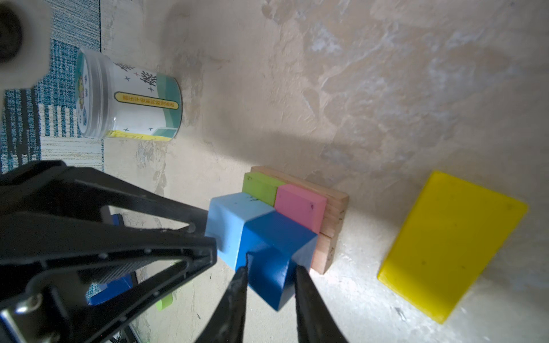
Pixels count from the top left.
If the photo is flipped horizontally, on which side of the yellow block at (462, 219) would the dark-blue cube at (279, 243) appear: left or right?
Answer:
Right
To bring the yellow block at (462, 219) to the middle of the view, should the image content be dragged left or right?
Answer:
Left
